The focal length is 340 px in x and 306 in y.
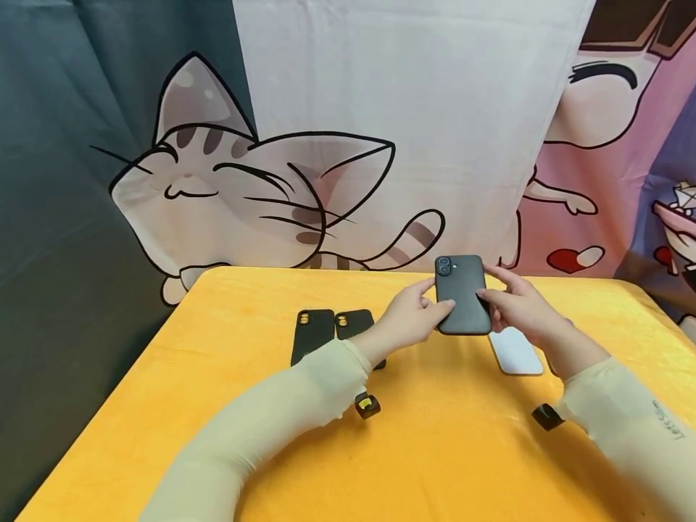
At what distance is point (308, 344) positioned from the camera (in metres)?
0.625

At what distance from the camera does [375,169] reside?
2.086 feet

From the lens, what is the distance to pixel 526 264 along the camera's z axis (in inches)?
29.62

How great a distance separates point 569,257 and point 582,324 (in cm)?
17.5

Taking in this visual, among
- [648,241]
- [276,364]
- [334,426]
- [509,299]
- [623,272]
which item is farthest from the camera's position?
[623,272]

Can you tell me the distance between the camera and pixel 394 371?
0.567m

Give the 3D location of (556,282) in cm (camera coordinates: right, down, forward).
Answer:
(47.4, 5.3, 74.9)

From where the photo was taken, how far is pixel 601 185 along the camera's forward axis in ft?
2.017

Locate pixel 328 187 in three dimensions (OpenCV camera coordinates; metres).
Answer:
(-0.038, -0.161, 0.674)

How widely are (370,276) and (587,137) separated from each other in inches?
19.80

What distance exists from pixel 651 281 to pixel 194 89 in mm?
986

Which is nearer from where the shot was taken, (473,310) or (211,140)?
(473,310)

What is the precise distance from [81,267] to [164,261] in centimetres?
16.9

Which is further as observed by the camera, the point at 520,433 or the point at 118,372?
the point at 118,372

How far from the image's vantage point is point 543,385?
1.753 ft

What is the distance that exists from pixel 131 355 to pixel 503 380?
643 mm

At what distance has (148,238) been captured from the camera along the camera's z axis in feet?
2.099

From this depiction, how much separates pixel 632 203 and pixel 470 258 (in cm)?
35.8

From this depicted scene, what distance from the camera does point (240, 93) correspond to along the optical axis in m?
0.575

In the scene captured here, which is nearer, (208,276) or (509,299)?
(509,299)

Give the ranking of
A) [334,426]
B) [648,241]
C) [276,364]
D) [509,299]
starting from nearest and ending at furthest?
[509,299], [334,426], [276,364], [648,241]

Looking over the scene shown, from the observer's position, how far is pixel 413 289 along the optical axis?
49.4 centimetres

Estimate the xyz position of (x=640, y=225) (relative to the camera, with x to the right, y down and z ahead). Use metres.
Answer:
(0.567, -0.076, 0.634)
